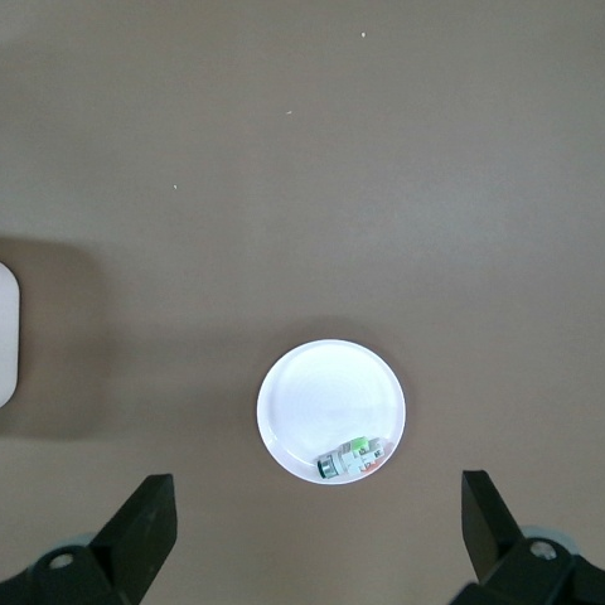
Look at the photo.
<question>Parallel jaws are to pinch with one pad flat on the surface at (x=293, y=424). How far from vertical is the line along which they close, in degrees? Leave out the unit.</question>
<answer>2</answer>
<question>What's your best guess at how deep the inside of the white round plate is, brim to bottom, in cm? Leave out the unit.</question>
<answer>1.4</answer>
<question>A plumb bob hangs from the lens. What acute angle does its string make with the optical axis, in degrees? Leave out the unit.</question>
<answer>7</answer>
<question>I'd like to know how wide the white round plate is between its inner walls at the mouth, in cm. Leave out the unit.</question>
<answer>17.0</answer>
